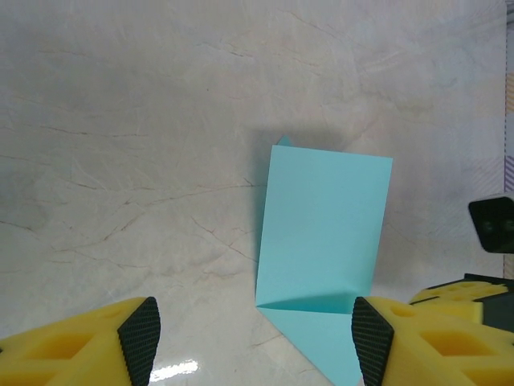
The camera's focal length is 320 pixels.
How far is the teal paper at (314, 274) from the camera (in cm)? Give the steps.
Physical size ≈ 13.8 cm
Endpoints: (303, 353), (332, 152)
Size in pixels = √((332 − 303)² + (353 − 152)²) = 203 px
Depth = focal length × physical size / size in pixels = 320 × 13.8 / 203 = 21.8 cm
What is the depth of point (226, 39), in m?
0.19
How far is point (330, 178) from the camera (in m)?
0.20
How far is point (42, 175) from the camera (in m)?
0.13
